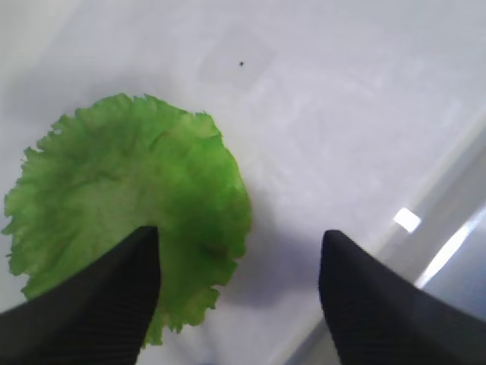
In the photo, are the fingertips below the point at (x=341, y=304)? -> no
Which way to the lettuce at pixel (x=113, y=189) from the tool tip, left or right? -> left
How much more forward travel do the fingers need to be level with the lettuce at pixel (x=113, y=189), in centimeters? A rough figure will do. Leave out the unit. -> 6
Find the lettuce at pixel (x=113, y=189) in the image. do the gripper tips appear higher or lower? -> lower
